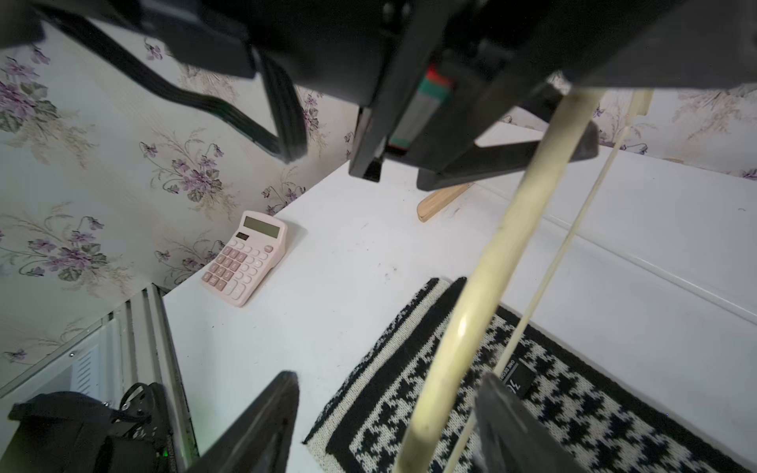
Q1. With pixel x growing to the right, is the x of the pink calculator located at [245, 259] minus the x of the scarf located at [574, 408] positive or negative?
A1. negative

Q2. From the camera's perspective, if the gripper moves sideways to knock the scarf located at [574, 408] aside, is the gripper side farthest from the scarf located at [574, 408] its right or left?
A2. left

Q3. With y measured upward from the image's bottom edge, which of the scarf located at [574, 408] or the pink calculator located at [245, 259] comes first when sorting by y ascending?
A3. the scarf

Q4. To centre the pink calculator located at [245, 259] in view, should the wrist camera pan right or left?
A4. left

